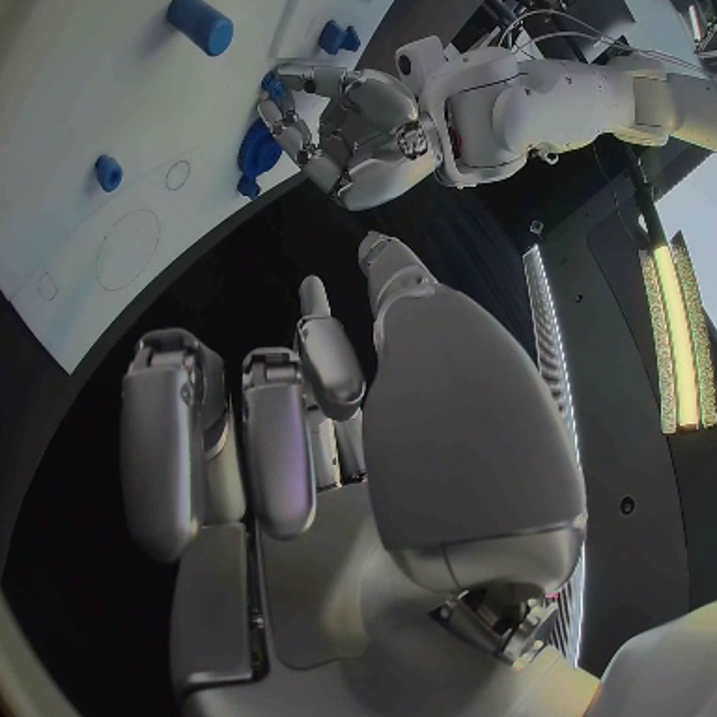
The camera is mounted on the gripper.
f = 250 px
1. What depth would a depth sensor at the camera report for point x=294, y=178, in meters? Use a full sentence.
The depth of point x=294, y=178 is 0.386 m.
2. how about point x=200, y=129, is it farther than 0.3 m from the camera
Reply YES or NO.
NO
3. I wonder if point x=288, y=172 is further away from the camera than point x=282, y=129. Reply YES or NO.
YES
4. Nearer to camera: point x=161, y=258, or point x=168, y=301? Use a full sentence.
In the depth comparison of point x=161, y=258 and point x=168, y=301, the closer one is point x=161, y=258.
